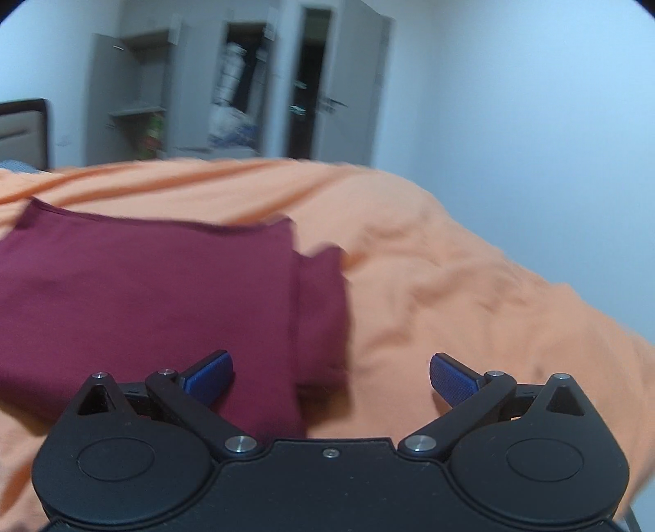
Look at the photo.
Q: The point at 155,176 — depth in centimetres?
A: It's roughly 51.9 cm from the lens.
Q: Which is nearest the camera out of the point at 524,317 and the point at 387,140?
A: The point at 524,317 is the nearer one.
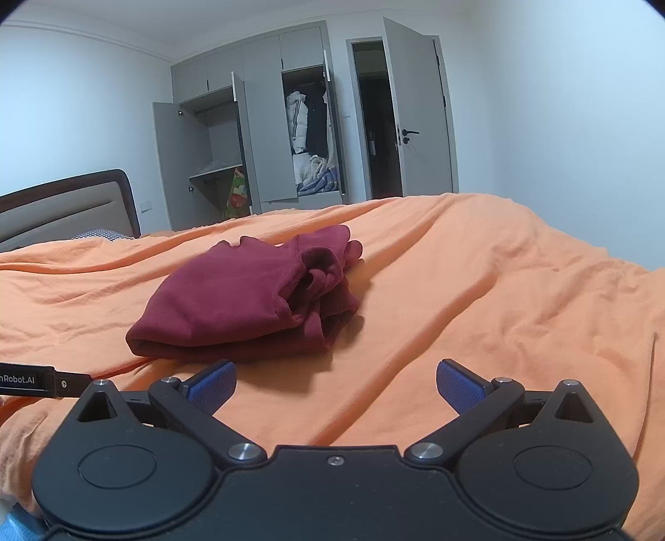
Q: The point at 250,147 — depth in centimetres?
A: It's roughly 263.3 cm from the lens.
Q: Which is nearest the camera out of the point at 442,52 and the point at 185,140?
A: The point at 442,52 is the nearer one.
